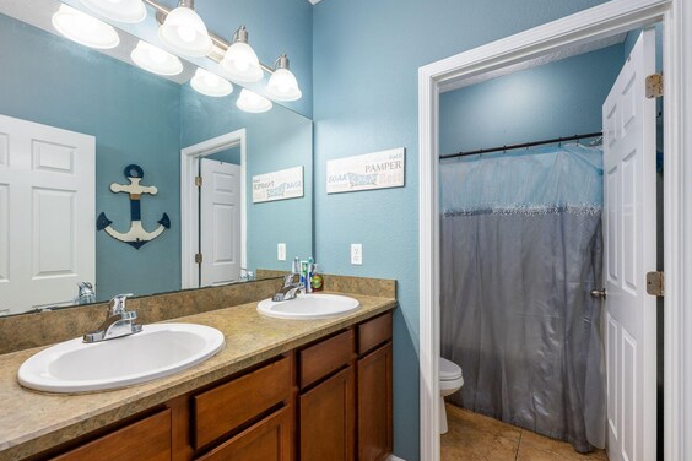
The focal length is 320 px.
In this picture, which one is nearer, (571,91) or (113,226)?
(113,226)

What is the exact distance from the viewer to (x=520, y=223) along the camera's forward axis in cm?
216

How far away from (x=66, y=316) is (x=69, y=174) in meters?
0.47

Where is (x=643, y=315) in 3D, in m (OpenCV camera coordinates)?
(1.10, 0.32, 1.23)

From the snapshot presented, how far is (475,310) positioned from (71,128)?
241cm

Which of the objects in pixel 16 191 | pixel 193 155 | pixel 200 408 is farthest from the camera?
pixel 193 155

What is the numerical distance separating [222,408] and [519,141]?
2.63 metres

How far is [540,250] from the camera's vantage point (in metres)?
2.10

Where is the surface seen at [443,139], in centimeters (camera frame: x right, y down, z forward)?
(85, -80, 290)

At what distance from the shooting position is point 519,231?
217 cm

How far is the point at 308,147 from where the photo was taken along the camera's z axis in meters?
2.00

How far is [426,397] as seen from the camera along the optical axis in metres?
1.57

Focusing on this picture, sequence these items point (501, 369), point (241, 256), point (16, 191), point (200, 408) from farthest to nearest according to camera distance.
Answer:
point (501, 369)
point (241, 256)
point (16, 191)
point (200, 408)

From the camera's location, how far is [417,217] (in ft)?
5.32

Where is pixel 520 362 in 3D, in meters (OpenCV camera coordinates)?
(1.13, 0.86, 2.12)

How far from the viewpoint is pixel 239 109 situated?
1654 millimetres

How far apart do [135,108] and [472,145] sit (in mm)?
2415

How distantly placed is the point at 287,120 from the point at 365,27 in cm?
67

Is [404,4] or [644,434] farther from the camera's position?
[404,4]

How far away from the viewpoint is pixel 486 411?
2.22 meters

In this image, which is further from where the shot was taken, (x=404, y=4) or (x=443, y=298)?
(x=443, y=298)

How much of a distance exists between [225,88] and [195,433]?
144 cm

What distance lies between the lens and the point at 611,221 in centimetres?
170
